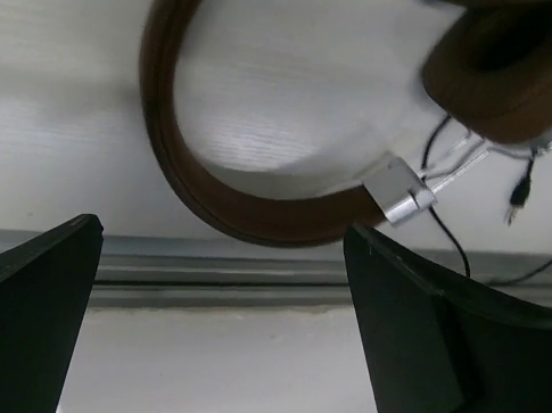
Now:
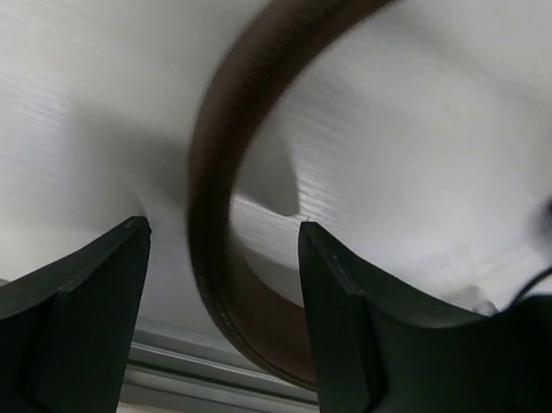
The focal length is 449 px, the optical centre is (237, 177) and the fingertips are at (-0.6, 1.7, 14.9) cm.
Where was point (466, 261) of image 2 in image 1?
[374, 133]
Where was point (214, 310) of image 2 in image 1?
[201, 213]
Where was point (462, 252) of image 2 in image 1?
[369, 126]
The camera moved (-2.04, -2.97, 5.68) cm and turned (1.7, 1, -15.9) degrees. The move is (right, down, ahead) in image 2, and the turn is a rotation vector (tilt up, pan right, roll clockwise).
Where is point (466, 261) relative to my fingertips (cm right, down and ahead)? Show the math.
Same point in image 1: (374, 133)
Lens distortion: small
Without the rotation = (374, 133) rotated by (-1.7, -1, 15.9) degrees = (370, 184)
Disparity in x = 370 - 466 = -96 px
Pixels from centre = 370 - 237 = 133 px
Depth = (focal length × move right - pixels from centre × move ahead) / disparity = (449 × (-2.04) - 133 × 5.68) / (-96) = (-915.96 - 755.44) / (-96) = -1671.4 / (-96) = 17.4 cm
Right of the camera = (x - centre x) × depth / focal length = (466 - 237) × 17.4 / 449 = 8.9 cm
Down from the camera = (y - centre y) × depth / focal length = (261 - 177) × 17.4 / 449 = 3.3 cm
From the fingertips = (right, down, depth) - fingertips = (8.9, 3.3, 17.4) - (-0.6, 1.7, 14.9) = (9.5, 1.6, 2.5) cm
Would closing now pinch that exact spot? no
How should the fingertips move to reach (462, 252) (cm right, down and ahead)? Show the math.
Same point in image 1: (369, 126)
Lens distortion: small
Without the rotation = (369, 126) rotated by (-1.7, -1, 15.9) degrees = (367, 176)
Disparity in x = 367 - 462 = -95 px
Pixels from centre = 367 - 237 = 130 px
Depth = (focal length × move right - pixels from centre × move ahead) / disparity = (449 × (-2.04) - 130 × 5.68) / (-95) = (-915.96 - 738.4) / (-95) = -1654.36 / (-95) = 17.4 cm
Right of the camera = (x - centre x) × depth / focal length = (462 - 237) × 17.4 / 449 = 8.7 cm
Down from the camera = (y - centre y) × depth / focal length = (252 - 177) × 17.4 / 449 = 2.9 cm
From the fingertips = (right, down, depth) - fingertips = (8.7, 2.9, 17.4) - (-0.6, 1.7, 14.9) = (9.3, 1.2, 2.5) cm
Would closing now pinch that exact spot? no
